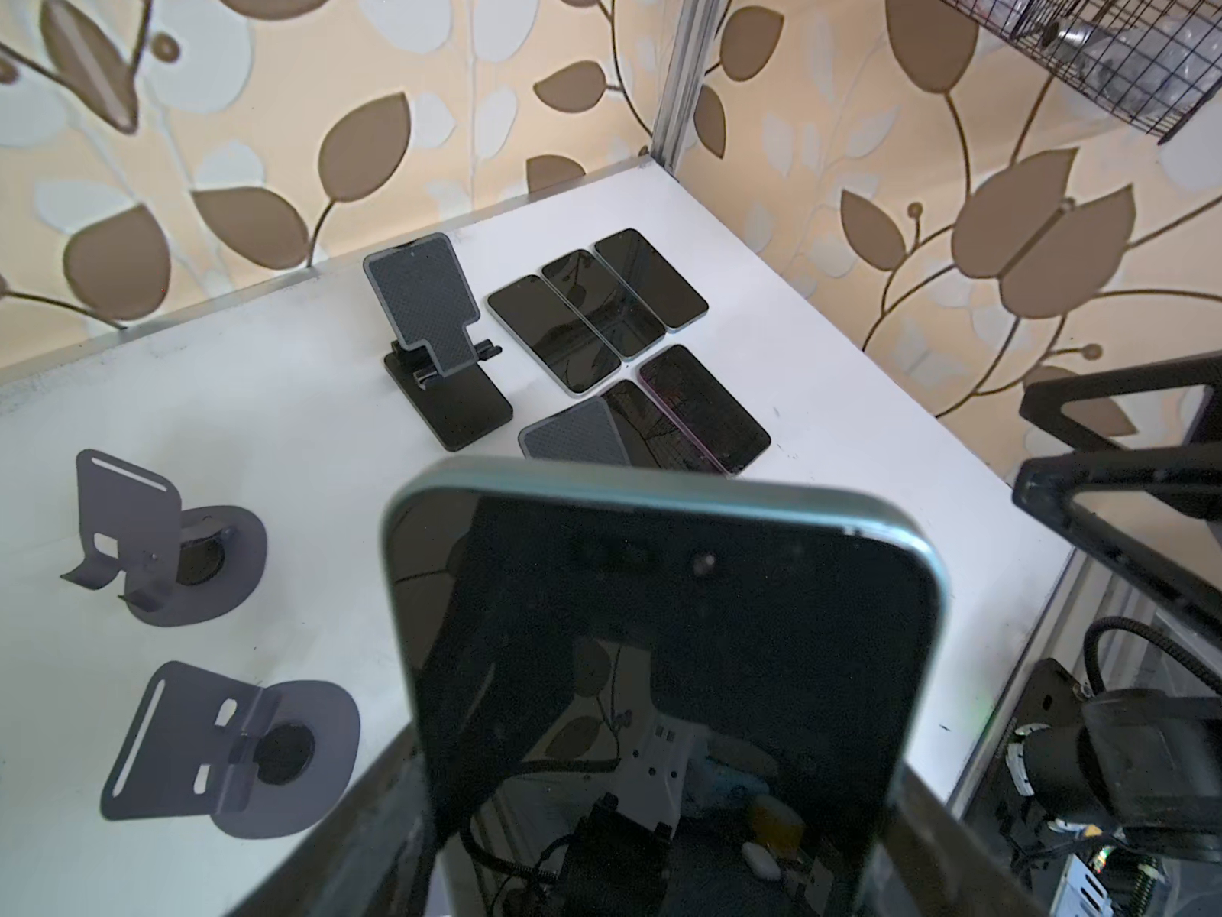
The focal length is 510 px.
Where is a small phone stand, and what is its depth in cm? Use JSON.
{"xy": [194, 539], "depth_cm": 35.0}
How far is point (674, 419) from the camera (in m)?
0.52
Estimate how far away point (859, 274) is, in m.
0.67
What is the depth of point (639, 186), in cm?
70.6
